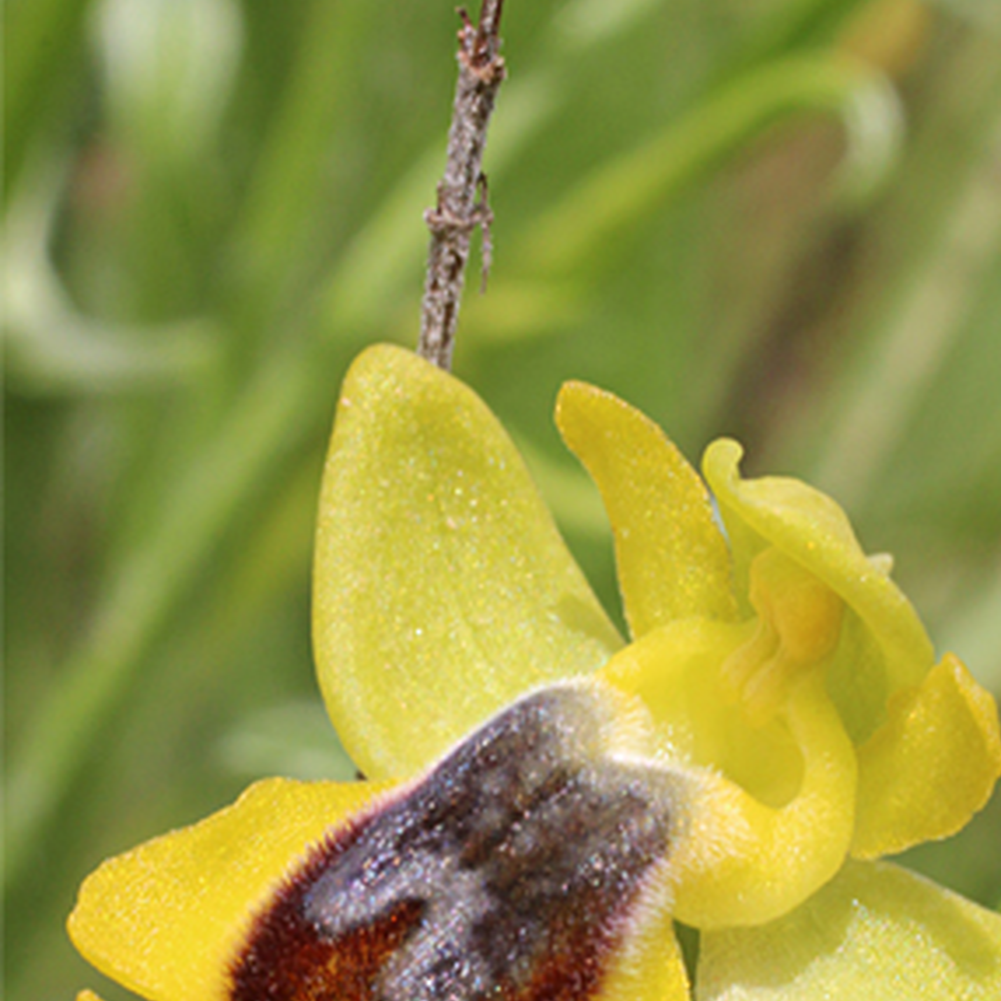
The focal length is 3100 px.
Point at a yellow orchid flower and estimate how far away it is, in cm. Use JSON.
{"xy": [575, 852], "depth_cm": 7.4}
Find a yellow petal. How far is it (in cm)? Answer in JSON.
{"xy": [414, 992], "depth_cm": 7.1}
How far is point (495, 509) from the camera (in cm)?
7.7
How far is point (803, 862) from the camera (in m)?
0.074
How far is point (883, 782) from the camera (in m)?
0.076
